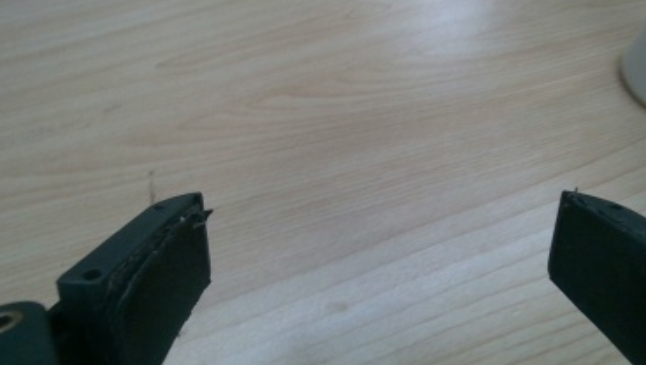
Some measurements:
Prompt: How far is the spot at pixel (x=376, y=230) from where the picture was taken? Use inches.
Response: 6.9 in.

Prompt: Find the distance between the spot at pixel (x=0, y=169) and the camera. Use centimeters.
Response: 21.5 cm.

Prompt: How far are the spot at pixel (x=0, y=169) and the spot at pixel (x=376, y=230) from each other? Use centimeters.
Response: 20.8 cm.

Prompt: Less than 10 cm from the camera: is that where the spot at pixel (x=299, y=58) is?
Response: No.

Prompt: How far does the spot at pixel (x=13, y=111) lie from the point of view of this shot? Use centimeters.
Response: 23.7 cm.

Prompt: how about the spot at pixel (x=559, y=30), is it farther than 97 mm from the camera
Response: Yes.

